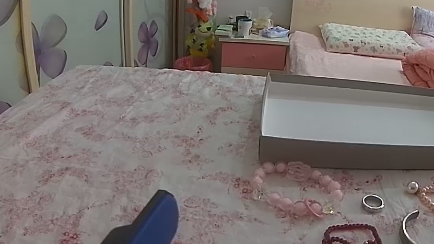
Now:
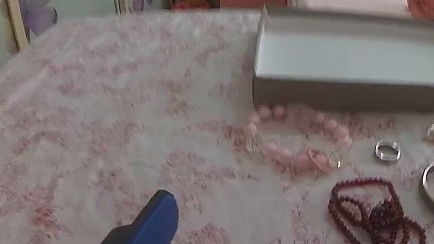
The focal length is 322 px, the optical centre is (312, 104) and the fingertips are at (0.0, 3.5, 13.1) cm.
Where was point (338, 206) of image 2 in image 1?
out of view
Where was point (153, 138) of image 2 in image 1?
[171, 183]
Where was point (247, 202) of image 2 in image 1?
[254, 240]
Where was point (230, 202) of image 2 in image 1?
[239, 239]
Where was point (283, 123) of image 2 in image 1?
[284, 177]
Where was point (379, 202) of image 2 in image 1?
[364, 243]
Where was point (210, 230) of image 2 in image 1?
out of view
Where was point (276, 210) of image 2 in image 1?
out of view
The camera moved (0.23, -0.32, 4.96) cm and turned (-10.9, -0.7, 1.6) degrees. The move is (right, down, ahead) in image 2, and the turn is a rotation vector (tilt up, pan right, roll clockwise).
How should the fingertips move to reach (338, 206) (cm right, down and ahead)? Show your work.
Match in image 1: out of view, so can't triangulate
Estimated depth ≈ 20.9 cm
Right of the camera ≈ 1.8 cm
Down from the camera ≈ 6.9 cm
From the fingertips = (right, down, depth) − fingertips = (1.8, 6.9, 20.9) − (0.0, 3.5, 13.1) = (1.8, 3.4, 7.8) cm
If I closed now, would that point be between the fingertips? no
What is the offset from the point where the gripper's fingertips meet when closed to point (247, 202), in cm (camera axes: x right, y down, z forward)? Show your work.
Match in image 1: (254, 240)
Lens distortion: too large to triangulate
Estimated depth ≈ 20.7 cm
Right of the camera ≈ -4.3 cm
Down from the camera ≈ 6.6 cm
From the fingertips = (right, down, depth) − fingertips = (-4.3, 6.6, 20.7) − (0.0, 3.5, 13.1) = (-4.3, 3.1, 7.6) cm
If I closed now, would that point be between the fingertips? no
